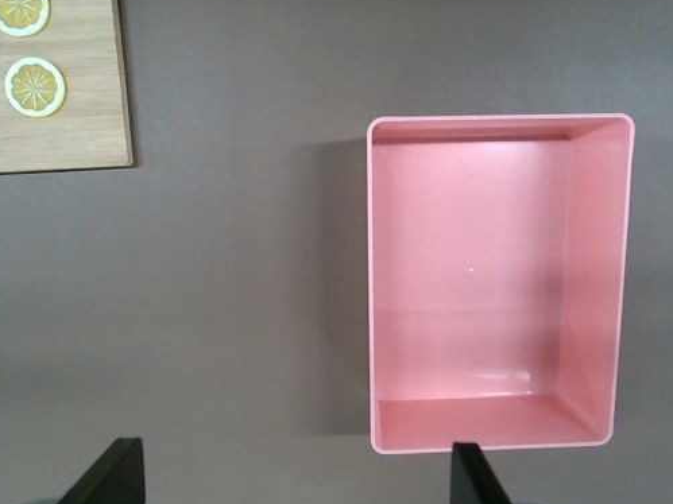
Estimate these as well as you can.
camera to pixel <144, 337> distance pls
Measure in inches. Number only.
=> 23.2
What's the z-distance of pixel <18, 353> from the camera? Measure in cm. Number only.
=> 58.6
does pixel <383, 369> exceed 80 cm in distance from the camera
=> no
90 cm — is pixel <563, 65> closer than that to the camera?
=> yes
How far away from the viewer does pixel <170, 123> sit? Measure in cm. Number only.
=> 55.6
